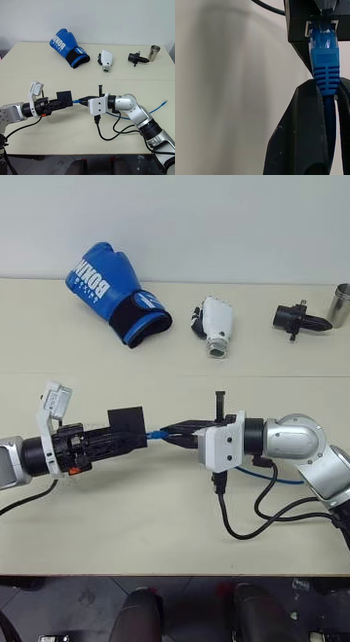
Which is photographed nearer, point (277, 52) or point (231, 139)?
point (231, 139)

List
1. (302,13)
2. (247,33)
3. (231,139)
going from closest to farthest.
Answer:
(302,13)
(231,139)
(247,33)

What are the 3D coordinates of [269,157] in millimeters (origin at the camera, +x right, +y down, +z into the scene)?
(2, 18, 66)

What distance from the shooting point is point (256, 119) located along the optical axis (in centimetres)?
23.0

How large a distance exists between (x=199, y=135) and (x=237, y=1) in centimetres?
16.4

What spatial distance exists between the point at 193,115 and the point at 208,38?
78mm

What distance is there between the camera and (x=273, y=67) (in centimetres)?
27.7

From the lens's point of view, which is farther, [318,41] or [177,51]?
[177,51]

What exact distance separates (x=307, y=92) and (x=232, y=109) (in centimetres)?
14.5

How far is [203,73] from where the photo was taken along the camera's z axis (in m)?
0.217

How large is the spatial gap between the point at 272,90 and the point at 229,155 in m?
0.085

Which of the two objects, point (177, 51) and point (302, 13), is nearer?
point (302, 13)

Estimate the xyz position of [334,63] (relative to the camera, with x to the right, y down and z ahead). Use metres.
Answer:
(0.027, -0.009, 0.090)

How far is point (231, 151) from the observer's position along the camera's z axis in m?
0.201

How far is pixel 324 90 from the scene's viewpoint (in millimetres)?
89

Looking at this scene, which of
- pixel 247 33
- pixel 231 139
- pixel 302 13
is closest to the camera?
pixel 302 13

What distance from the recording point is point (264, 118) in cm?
23.6

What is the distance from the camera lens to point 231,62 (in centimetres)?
24.2

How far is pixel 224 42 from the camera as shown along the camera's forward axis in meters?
0.249

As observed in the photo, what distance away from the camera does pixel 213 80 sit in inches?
8.66

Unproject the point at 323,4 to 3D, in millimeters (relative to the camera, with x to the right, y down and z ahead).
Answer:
(21, -30, 85)

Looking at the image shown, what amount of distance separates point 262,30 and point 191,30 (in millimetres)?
90
